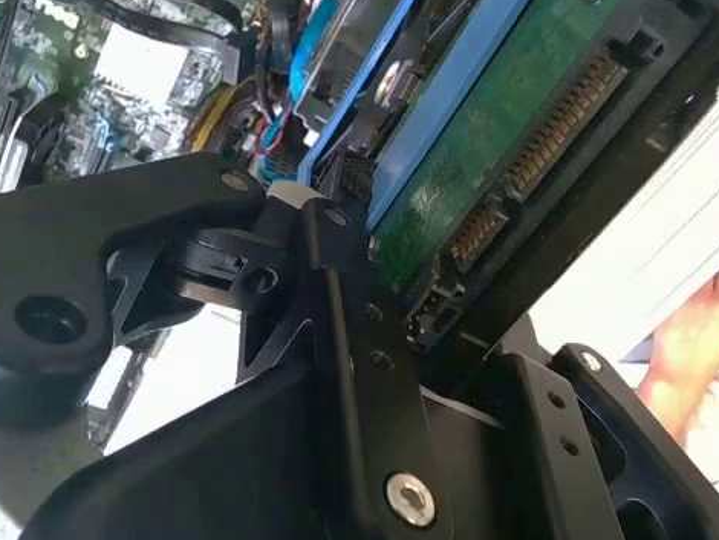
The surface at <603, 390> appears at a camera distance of 4.4 inches.
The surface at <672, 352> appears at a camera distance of 25.0 inches.
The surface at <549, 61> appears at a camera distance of 3.7 inches.
